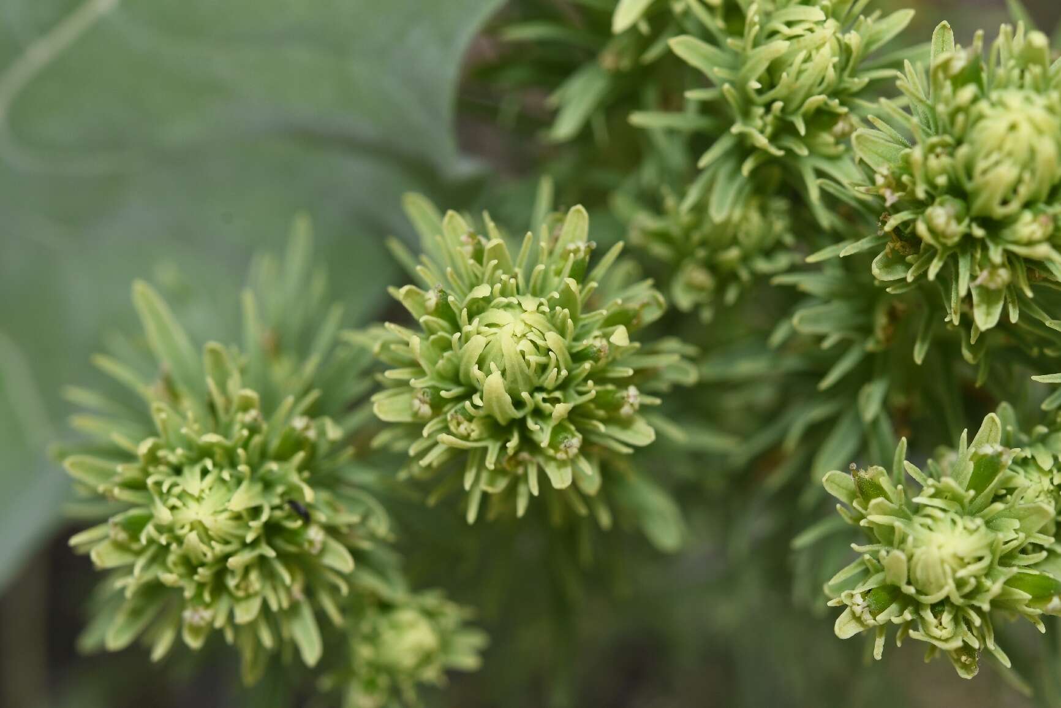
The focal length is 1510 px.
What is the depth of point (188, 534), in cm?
19.6
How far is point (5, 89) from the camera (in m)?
0.272
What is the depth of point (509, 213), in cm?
25.4
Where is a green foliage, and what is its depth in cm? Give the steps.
Position in the image: (520, 365)
Endpoints: (453, 213), (581, 515)
Size in pixels = sqrt((581 - 453)^2 + (515 - 213)^2) = 328 px
Real size: about 4.3 cm
Depth = focal length * real size / size in pixels = 1510 * 4.3 / 328 = 19.8 cm
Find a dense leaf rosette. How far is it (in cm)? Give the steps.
Position in the image: (227, 480)
Endpoints: (198, 645), (297, 238)
Size in pixels = sqrt((297 - 198)^2 + (645 - 238)^2) = 419 px
Real size: about 5.8 cm
Depth = focal length * real size / size in pixels = 1510 * 5.8 / 419 = 20.9 cm
